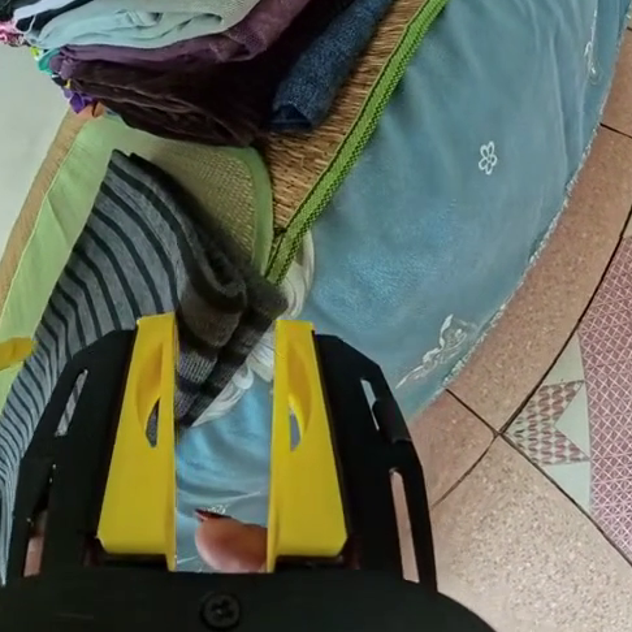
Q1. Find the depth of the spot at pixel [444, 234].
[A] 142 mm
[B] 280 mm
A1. [B] 280 mm

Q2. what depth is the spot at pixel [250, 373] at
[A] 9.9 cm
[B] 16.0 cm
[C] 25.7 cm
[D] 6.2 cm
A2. [C] 25.7 cm

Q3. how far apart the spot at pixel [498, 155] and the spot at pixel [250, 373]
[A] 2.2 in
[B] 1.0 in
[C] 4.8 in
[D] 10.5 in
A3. [D] 10.5 in

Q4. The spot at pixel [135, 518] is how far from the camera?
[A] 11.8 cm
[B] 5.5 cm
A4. [B] 5.5 cm

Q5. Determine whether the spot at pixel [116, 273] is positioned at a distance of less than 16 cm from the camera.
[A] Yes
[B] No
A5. [B] No

